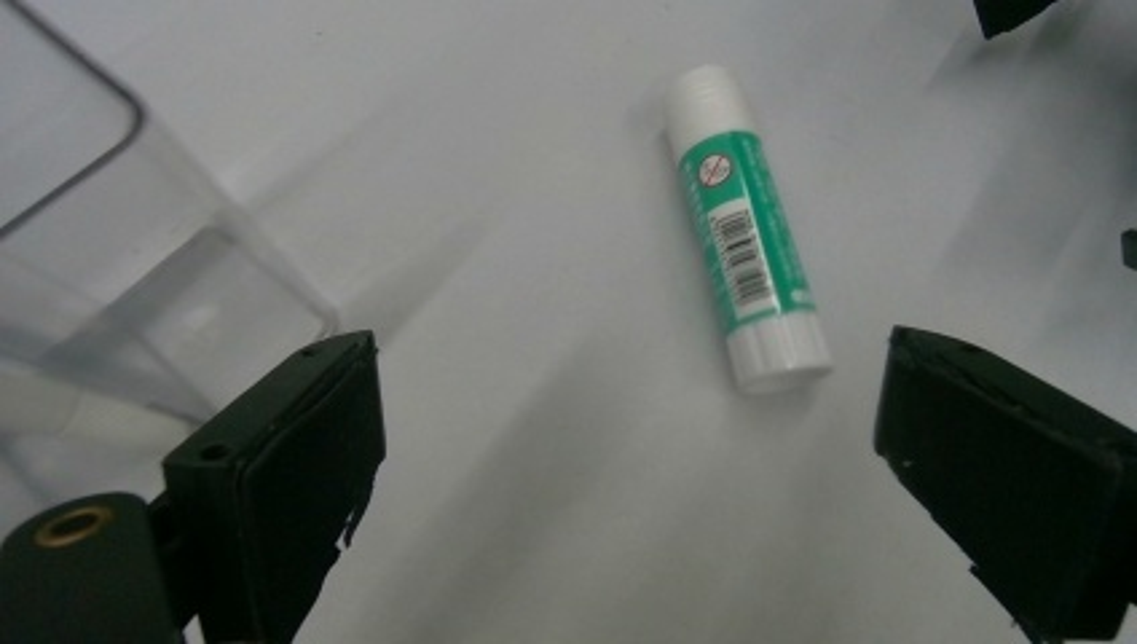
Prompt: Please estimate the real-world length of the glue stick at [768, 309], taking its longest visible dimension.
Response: I make the glue stick at [768, 309] about 10.0 centimeters.

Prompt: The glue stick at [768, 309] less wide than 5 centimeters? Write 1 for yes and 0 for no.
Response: 1

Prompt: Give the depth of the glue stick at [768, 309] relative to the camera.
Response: Maybe 14.9 centimeters.

